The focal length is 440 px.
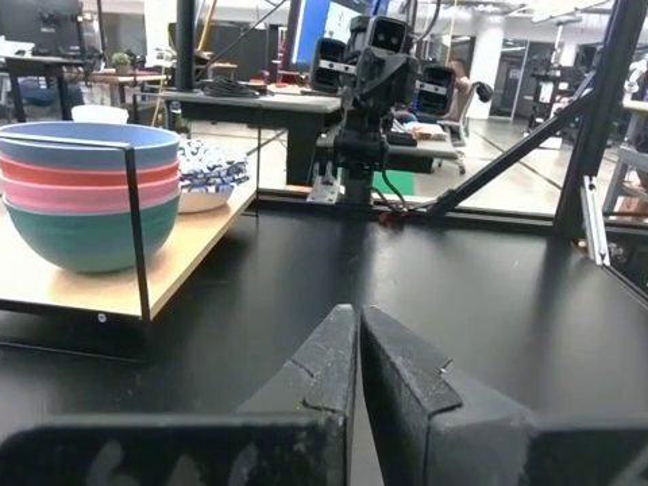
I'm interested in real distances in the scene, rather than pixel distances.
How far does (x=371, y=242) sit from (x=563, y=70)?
418.7 cm

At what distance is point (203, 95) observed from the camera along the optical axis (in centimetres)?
116.4

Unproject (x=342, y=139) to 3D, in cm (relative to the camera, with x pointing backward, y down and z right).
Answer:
(-70.6, -16.6, 2.9)

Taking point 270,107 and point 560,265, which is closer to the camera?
point 560,265

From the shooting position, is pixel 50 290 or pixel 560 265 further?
pixel 560 265

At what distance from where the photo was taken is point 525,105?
412.6 cm

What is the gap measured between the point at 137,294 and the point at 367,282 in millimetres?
265

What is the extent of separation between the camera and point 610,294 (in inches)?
21.45

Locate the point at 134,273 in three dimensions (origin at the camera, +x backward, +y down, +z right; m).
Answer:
(-0.414, 0.029, -0.181)

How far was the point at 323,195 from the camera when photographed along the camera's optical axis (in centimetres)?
79.6

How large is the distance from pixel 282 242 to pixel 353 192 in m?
0.19

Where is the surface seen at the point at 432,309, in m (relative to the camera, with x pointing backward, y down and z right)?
(-0.481, 0.073, 0.119)

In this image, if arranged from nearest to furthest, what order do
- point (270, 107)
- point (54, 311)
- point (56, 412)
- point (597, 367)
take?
point (56, 412) < point (54, 311) < point (597, 367) < point (270, 107)

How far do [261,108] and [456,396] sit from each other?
1126mm

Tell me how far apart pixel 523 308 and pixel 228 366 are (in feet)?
1.09

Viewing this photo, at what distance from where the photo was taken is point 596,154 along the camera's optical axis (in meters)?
0.71

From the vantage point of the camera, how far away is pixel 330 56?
55.3 cm

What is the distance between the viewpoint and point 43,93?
4069mm

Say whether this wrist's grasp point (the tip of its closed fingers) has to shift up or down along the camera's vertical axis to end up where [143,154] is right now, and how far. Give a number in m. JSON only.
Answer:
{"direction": "up", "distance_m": 0.092}

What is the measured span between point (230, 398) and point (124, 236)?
0.551ft

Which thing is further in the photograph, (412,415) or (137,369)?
(137,369)

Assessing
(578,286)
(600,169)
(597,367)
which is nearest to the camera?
(597,367)

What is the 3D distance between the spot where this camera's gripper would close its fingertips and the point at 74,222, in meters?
0.33

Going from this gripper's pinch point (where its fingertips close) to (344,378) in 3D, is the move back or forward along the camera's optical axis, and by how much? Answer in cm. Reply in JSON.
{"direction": "back", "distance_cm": 4.2}

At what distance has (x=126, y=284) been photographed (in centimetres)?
39.2

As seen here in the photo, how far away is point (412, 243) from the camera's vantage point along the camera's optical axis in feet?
2.16

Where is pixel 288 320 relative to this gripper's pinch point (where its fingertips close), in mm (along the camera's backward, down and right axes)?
(-332, 58, -45)
